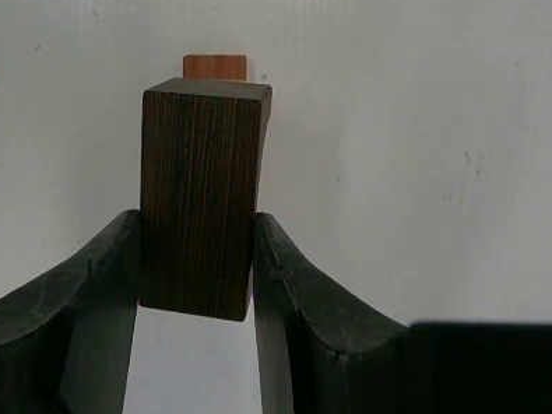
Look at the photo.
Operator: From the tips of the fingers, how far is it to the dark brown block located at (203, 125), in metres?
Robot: The gap is 0.029 metres.
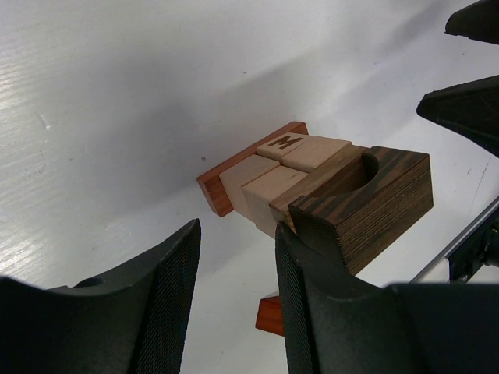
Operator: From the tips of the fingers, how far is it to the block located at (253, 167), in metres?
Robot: The gap is 0.051 metres.
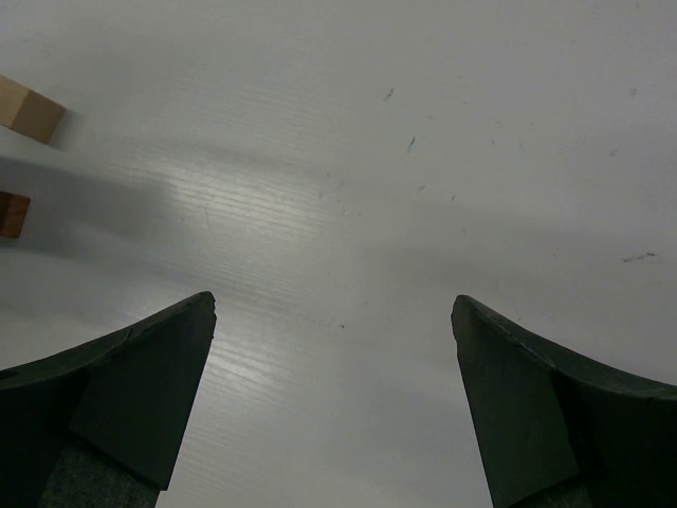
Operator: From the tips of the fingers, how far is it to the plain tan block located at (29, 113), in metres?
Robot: The gap is 0.265 metres.
